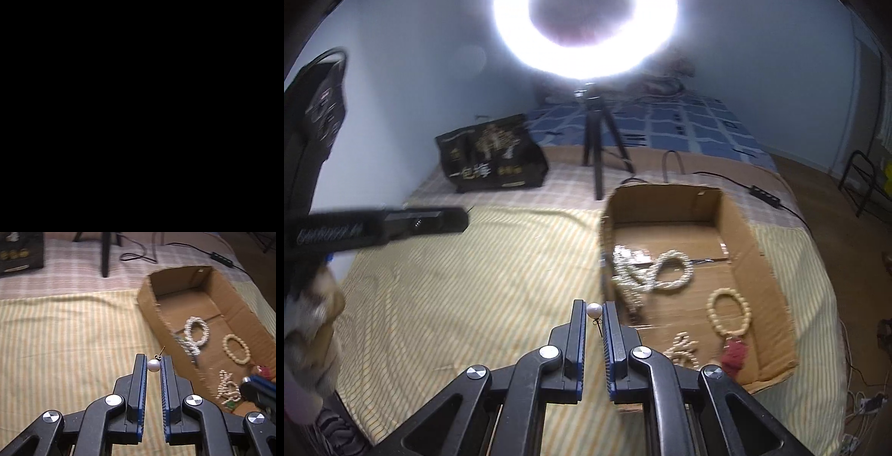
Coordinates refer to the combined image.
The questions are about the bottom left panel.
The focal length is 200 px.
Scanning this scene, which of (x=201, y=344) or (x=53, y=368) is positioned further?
(x=201, y=344)

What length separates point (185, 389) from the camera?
91 millimetres

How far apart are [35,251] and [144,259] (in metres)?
0.235

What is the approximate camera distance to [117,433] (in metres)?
0.070

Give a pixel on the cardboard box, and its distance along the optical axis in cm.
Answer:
(220, 312), 38.3 cm

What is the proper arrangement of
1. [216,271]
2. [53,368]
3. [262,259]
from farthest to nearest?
[262,259] → [216,271] → [53,368]

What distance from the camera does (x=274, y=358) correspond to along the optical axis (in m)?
0.309

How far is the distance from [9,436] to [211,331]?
36.6cm

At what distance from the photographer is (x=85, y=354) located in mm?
283

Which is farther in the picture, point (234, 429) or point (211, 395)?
point (211, 395)

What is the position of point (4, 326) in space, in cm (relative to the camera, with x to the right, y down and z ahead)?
(-20.6, -1.8, 26.2)

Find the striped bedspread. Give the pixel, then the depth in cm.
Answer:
[4,358], 24.4 cm

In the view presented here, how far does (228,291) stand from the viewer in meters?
0.353

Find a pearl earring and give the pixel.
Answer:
(153, 366)

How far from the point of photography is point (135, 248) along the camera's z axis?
0.432 m

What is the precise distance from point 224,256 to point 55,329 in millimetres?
504

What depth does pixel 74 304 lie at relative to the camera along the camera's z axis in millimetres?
312

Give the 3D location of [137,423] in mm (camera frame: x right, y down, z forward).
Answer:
(0, 31, 75)

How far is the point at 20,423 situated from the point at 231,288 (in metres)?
0.411

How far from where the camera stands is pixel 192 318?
0.343 meters
